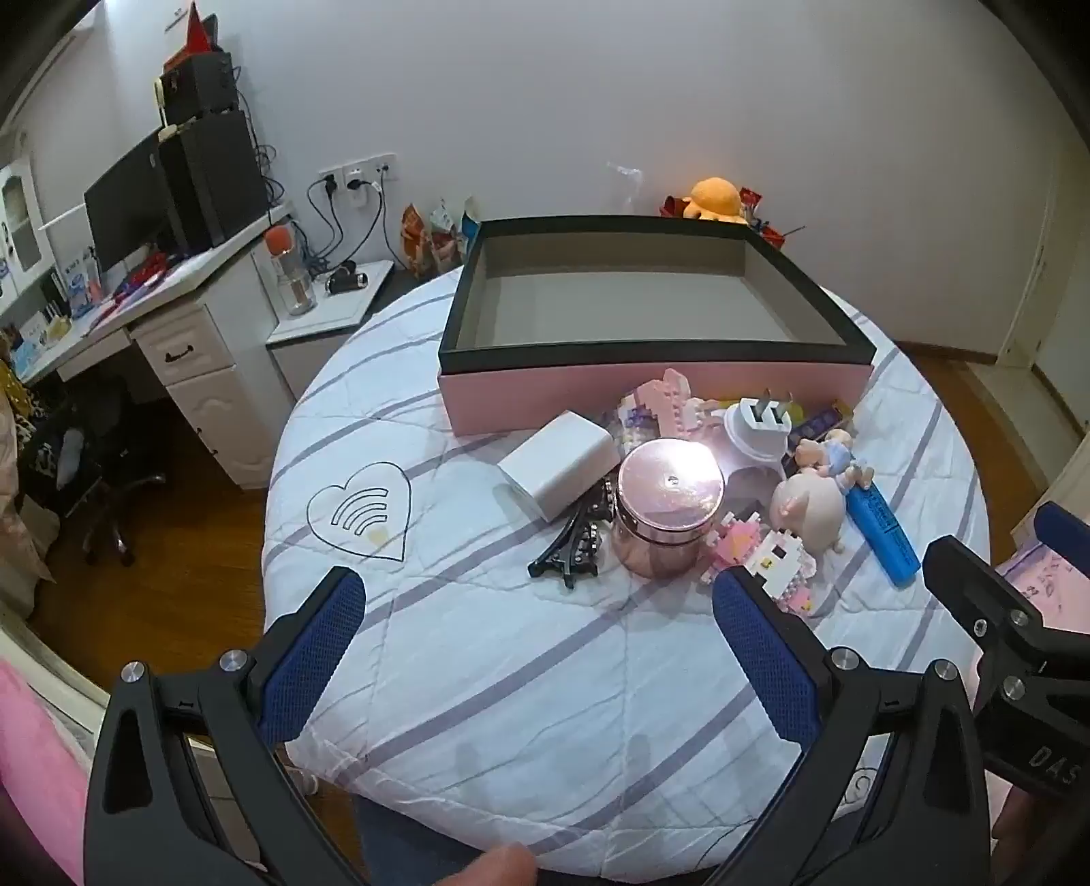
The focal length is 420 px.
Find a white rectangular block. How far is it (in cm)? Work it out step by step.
Pixel: (563, 464)
Opposite edges: (522, 495), (599, 426)
Span in the image = sqrt((599 - 522)^2 + (495 - 426)^2) = 103 px
True span: about 5.2 cm
Depth = focal length * true span / span in the image = 420 * 5.2 / 103 = 21.2 cm
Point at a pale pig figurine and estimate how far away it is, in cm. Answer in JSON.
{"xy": [811, 512], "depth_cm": 16.1}
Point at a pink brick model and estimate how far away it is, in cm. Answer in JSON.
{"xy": [672, 399], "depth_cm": 20.2}
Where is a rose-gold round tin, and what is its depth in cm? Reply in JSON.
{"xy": [665, 508], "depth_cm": 15.7}
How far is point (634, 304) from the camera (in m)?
0.346
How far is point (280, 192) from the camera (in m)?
0.959
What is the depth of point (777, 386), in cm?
22.8
